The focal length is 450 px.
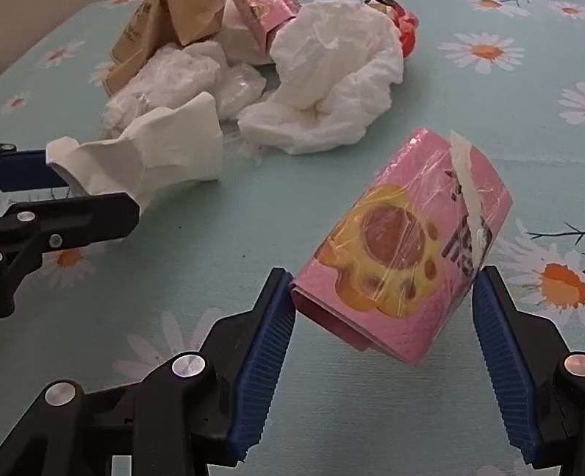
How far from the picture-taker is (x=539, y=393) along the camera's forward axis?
0.228 ft

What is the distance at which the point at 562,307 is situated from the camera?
14.8 centimetres

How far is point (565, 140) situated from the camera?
0.669 ft

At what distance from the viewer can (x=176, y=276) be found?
19.8 centimetres

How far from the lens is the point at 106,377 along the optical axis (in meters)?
0.169

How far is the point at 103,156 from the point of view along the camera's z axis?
17.8cm

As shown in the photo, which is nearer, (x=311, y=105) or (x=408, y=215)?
(x=408, y=215)

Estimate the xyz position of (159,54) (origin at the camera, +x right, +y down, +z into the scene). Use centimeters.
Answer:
(-8.1, -10.2, 24.1)

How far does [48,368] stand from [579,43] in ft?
1.285

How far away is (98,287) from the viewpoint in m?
0.202

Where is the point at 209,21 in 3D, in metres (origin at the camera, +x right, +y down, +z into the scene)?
(-0.055, -0.127, 0.248)

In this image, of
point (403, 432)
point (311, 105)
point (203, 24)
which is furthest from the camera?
point (203, 24)

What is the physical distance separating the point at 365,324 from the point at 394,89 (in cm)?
19.7

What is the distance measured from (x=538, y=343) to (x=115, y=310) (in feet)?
0.556

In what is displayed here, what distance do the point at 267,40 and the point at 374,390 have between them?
193mm

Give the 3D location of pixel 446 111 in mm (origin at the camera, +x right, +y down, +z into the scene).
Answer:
(86, -71, 237)

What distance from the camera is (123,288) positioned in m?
0.198

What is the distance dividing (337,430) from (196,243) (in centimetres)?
10.8

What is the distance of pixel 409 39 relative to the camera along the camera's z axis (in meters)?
0.234

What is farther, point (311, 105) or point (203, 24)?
point (203, 24)

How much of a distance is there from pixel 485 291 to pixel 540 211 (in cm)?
10.0

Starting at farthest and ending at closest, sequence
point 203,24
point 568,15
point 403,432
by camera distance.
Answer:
point 568,15 → point 203,24 → point 403,432

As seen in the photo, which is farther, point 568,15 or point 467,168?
point 568,15
